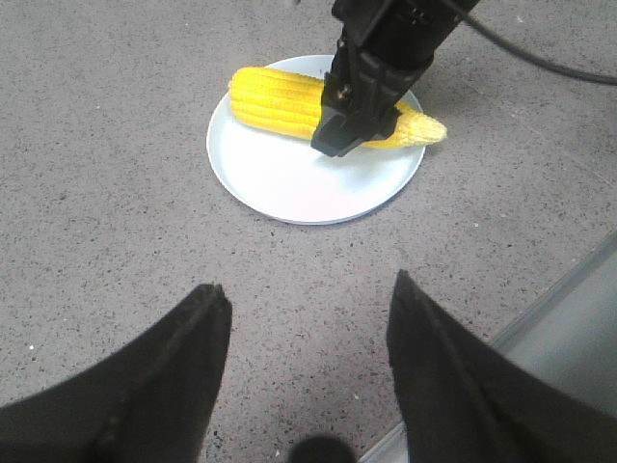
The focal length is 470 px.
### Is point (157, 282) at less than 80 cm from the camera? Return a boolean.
True

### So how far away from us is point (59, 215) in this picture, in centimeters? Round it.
Around 39 cm.

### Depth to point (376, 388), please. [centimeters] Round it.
Around 30 cm.

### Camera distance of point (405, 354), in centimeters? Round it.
Around 11 cm.

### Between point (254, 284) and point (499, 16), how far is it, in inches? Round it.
Around 15 in.

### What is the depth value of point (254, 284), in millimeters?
Around 343 mm.

